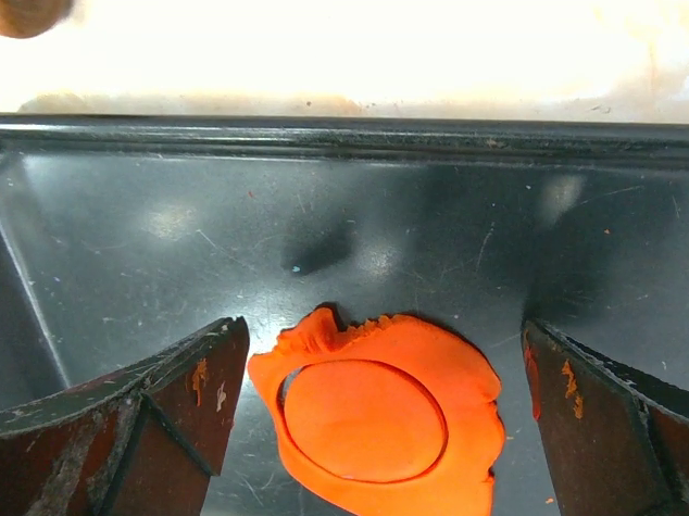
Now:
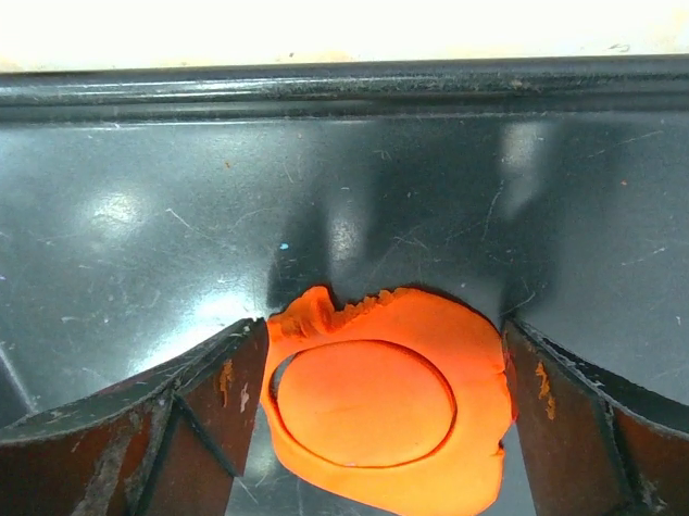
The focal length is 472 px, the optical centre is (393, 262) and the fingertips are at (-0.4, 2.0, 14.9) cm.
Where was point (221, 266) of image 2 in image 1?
[240, 283]
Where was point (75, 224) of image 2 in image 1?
[120, 237]
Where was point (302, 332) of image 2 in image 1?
[308, 348]
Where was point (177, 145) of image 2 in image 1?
[209, 175]
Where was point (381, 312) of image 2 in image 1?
[380, 335]
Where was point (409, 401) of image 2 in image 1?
[403, 421]
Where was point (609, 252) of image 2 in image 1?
[594, 295]
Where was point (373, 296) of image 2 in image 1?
[373, 320]
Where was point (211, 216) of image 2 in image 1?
[234, 238]
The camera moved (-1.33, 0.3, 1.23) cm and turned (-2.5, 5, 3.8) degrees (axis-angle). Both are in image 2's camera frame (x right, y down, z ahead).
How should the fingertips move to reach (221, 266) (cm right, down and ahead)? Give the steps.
Match in image 1: (240, 283)
Lens distortion: small
Without the rotation = (240, 283) rotated by (2.5, -5, -3.8) degrees = (194, 275)
Parallax in x = 194 - 221 = -27 px
Pixels from centre = 194 - 393 = -199 px
Depth = (focal length * move right - pixels from centre * move ahead) / parallax = (472 * (-1.33) - (-199) * 1.23) / (-27) = (-627.76 - (-244.77)) / (-27) = -382.99 / (-27) = 14.2 cm
Right of the camera = (x - centre x) * depth / focal length = (221 - 393) * 14.2 / 472 = -5.2 cm
Down from the camera = (y - centre y) * depth / focal length = (266 - 262) * 14.2 / 472 = 0.1 cm
Offset = (right, down, depth) - fingertips = (-5.2, 0.1, 14.2) - (-0.4, 2.0, 14.9) = (-4.8, -1.9, -0.7) cm
Is that point where the fingertips would close? maybe
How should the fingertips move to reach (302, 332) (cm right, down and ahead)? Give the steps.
Match in image 1: (308, 348)
Lens distortion: small
Without the rotation = (308, 348) rotated by (2.5, -5, -3.8) degrees = (271, 335)
Parallax in x = 271 - 302 = -31 px
Pixels from centre = 271 - 393 = -122 px
Depth = (focal length * move right - pixels from centre * move ahead) / parallax = (472 * (-1.33) - (-122) * 1.23) / (-31) = (-627.76 - (-150.06)) / (-31) = -477.7 / (-31) = 15.4 cm
Right of the camera = (x - centre x) * depth / focal length = (302 - 393) * 15.4 / 472 = -3.0 cm
Down from the camera = (y - centre y) * depth / focal length = (332 - 262) * 15.4 / 472 = 2.3 cm
Offset = (right, down, depth) - fingertips = (-3.0, 2.3, 15.4) - (-0.4, 2.0, 14.9) = (-2.6, 0.3, 0.5) cm
Is that point where the fingertips would close? maybe
